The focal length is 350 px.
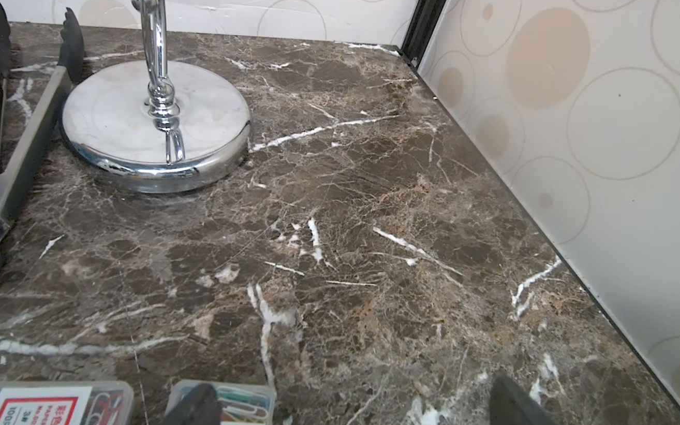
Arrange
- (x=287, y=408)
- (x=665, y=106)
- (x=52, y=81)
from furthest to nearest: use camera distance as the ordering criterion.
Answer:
(x=665, y=106) → (x=52, y=81) → (x=287, y=408)

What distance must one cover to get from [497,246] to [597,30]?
0.241 metres

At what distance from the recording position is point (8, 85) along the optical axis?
0.303m

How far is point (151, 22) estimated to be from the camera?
0.212 meters

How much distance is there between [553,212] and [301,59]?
36.4cm

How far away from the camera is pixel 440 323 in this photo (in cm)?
26.4

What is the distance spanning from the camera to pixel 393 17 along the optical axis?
54.2cm

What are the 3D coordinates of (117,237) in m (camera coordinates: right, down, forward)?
(-0.152, 0.016, 0.246)

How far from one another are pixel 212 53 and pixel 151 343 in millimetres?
314

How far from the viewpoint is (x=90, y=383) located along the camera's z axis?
0.569 feet

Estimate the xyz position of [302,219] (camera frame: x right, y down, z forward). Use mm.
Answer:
(-30, 5, 292)

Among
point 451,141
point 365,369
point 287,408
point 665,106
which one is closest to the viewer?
point 287,408

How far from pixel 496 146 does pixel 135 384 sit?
473mm

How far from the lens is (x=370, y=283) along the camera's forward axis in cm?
27.0

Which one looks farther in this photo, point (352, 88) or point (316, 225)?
point (352, 88)

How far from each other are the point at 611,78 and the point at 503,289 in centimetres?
23.9

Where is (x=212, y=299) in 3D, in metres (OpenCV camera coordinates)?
(-0.084, 0.054, 0.235)

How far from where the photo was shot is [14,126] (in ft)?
0.915

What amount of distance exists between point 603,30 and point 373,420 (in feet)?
1.335

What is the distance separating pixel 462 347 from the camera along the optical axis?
257mm

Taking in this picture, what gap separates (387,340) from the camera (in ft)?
0.807

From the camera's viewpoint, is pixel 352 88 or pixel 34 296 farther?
pixel 352 88

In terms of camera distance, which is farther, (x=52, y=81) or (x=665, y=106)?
(x=665, y=106)
